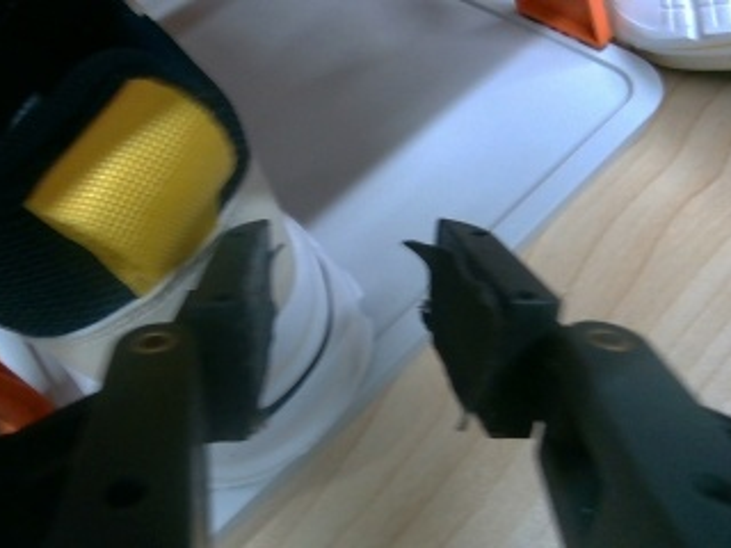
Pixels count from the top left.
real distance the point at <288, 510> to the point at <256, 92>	16.3 centimetres
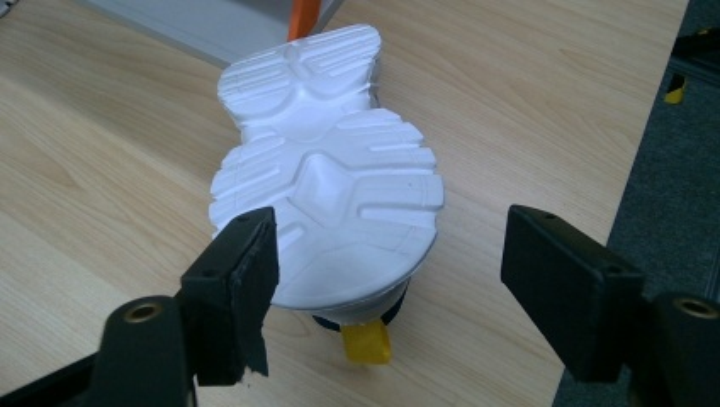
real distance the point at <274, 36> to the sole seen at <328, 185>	20.5 centimetres
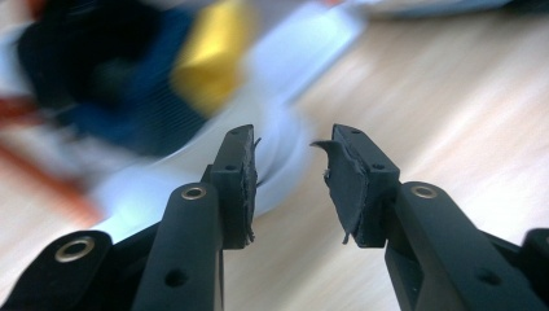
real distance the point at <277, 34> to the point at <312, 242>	15.9 centimetres
